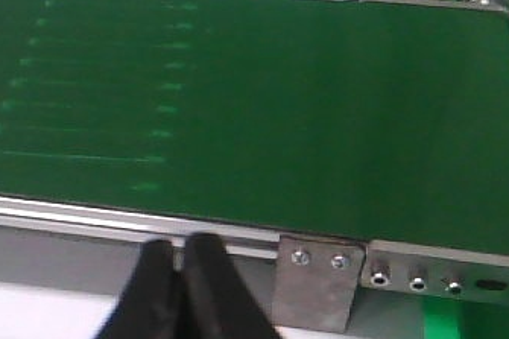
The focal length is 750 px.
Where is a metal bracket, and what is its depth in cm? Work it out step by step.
Pixel: (318, 271)
Opposite edges: (276, 279), (356, 288)
Size in pixels = sqrt((356 - 276)^2 + (288 - 279)^2) = 81 px
Real size ≈ 3.3 cm
Depth = focal length * real size / size in pixels = 750 * 3.3 / 81 = 30.6 cm
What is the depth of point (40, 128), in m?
0.331
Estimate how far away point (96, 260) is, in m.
0.364
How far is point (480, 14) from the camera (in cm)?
38.4
